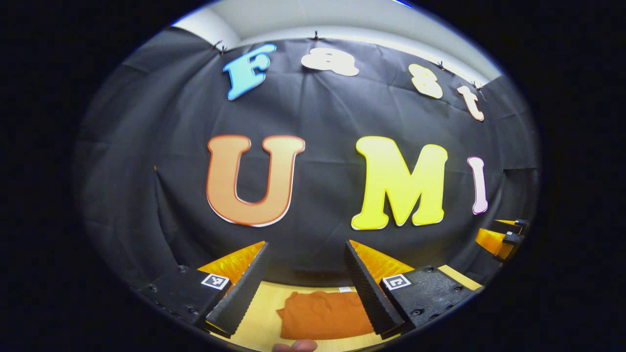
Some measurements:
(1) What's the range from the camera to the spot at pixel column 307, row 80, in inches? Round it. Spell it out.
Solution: Sixteen inches.
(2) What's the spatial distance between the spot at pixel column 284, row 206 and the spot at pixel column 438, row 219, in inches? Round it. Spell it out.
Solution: Eighteen inches.
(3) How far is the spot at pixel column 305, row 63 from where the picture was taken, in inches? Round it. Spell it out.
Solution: Fifteen inches.
